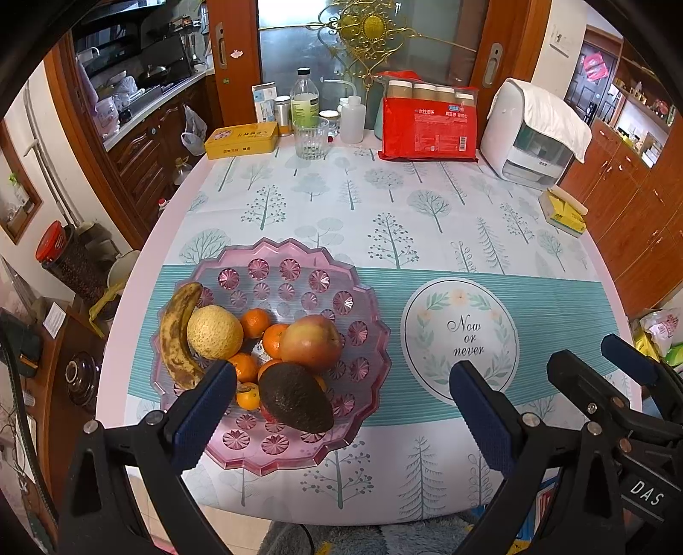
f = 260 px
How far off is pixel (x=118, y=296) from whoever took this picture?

~101.3 centimeters

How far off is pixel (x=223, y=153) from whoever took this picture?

~56.0 centimeters

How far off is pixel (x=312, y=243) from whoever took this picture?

~42.6 centimeters

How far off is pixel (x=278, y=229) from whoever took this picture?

~44.0 centimeters

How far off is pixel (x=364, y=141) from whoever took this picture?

~62.6 centimeters

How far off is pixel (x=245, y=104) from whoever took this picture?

~59.9 centimeters

